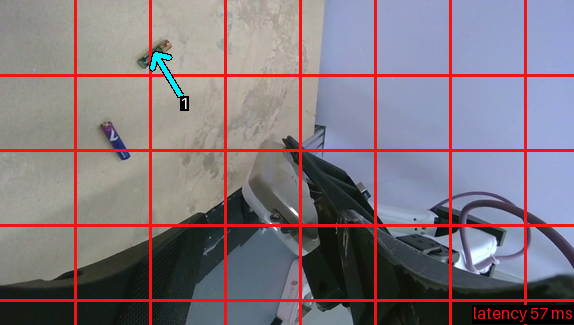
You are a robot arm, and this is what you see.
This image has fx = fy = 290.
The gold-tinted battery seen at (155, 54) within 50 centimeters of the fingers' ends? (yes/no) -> yes
